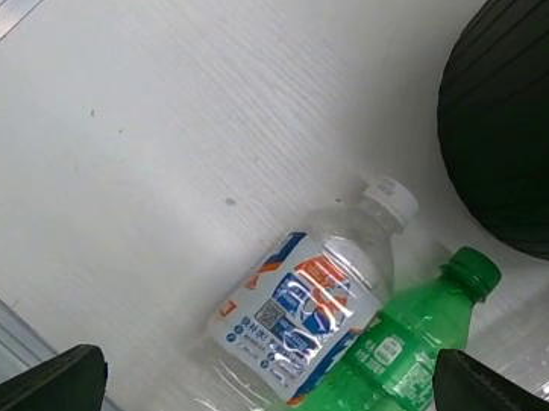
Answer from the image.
[request] Sideways adjustment for the green bottle?
[A] 5.3 centimetres to the right [B] 5.3 centimetres to the left
[reply] [A]
[request] What's the forward offset of the green bottle from the fingertips along the tool axis?
[A] 8.0 centimetres [B] 4.7 centimetres [C] 13.5 centimetres [D] 2.8 centimetres
[reply] [A]
